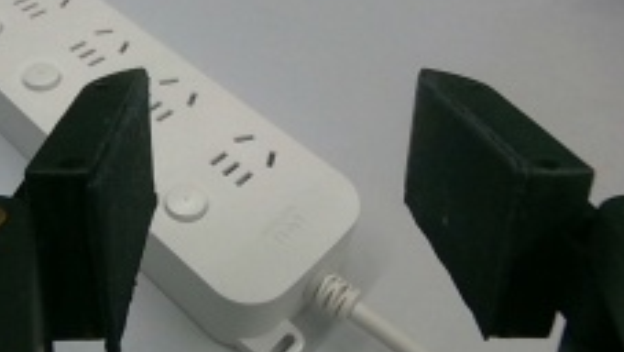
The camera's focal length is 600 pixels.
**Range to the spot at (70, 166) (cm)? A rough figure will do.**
Roughly 8cm.

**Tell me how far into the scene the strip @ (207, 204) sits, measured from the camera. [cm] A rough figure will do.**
Roughly 20cm.

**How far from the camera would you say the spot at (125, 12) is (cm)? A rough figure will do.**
Roughly 31cm.

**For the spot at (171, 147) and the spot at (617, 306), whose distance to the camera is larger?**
The spot at (171, 147).

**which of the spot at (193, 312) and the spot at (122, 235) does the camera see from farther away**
The spot at (193, 312).

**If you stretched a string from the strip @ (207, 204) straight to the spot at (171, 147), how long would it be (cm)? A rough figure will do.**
Roughly 3cm.

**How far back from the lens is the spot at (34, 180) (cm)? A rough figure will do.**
Roughly 7cm.

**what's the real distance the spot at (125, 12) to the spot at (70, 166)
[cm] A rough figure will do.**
Roughly 26cm.

